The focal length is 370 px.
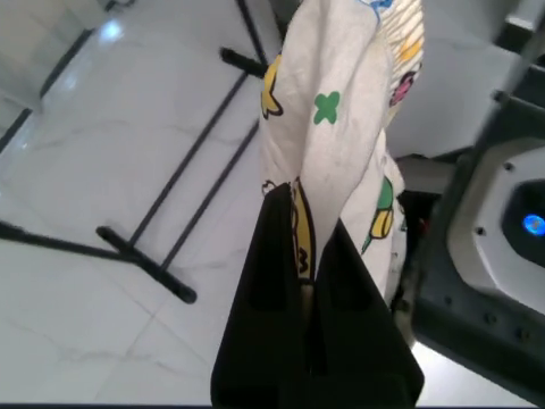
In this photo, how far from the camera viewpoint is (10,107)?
4.363ft

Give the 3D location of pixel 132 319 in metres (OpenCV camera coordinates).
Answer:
(-0.419, 0.345, 1.089)

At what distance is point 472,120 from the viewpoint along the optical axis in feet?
3.443

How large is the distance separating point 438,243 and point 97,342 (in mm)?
1092

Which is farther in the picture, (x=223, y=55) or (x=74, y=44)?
(x=74, y=44)

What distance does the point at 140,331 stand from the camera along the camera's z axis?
107.5 cm

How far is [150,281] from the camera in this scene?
1.114 metres

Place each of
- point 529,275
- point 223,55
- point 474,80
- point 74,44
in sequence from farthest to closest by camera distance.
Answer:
1. point 74,44
2. point 223,55
3. point 474,80
4. point 529,275

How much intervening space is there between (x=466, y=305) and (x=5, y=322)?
1386 mm

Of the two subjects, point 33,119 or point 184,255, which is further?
point 33,119

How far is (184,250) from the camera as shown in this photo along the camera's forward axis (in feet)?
3.662

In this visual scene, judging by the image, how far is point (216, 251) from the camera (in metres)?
1.095

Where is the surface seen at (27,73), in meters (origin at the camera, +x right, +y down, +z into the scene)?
(-0.905, -0.486, 1.332)

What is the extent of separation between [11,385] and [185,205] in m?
0.774

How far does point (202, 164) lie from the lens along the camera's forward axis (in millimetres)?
1188

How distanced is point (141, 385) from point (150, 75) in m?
1.033

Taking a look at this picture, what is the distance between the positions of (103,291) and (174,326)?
0.878ft

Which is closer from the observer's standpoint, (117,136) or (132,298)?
(132,298)

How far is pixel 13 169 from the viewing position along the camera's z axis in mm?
1345

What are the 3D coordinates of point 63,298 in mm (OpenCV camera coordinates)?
(-671, 301, 1157)

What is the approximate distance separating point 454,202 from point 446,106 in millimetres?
862

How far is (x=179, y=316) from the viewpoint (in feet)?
3.487

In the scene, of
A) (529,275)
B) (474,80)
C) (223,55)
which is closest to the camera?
(529,275)
